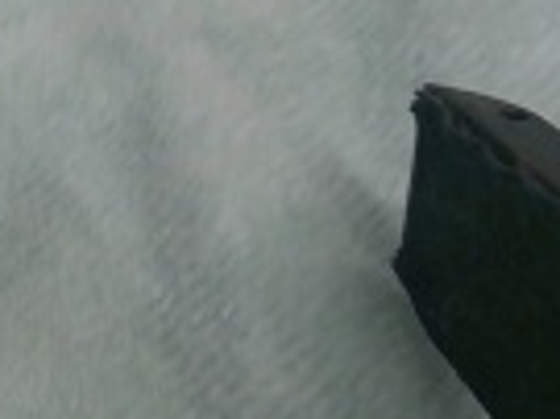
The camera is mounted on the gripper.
how far away is the surface at (408, 97) from the surface at (18, 184)
A rough figure will do. Tell me briefly.
=> Best guess: 2 inches.
how far away is the surface at (504, 387) from the surface at (172, 138)
A rough figure will do. Tell me briefly.
=> Best guess: 2 inches.
how far away is the surface at (197, 392) from the surface at (433, 404)
A rough figure will do. Tell me briefly.
=> Best guess: 1 inch.
How far into the scene is the surface at (342, 408), counting from the camera? A rough figure will do. Answer in a sentence.
=> The surface at (342, 408) sits about 4 inches away.
Work out which of the surface at (504, 387) and the surface at (18, 184) is closer to the camera. Answer in a sentence.
=> The surface at (504, 387) is the nearer one.
How far does the surface at (408, 97) lie from the point of view of this shot? A rough figure will do. Answer in a sentence.
=> I'd say 5 inches.
Are the camera and the surface at (172, 138) separated by more than 7 inches? True or false?
=> False
At what distance from the camera does the surface at (197, 392) appear? A rough figure will do. Answer in a sentence.
=> The surface at (197, 392) sits about 4 inches away.
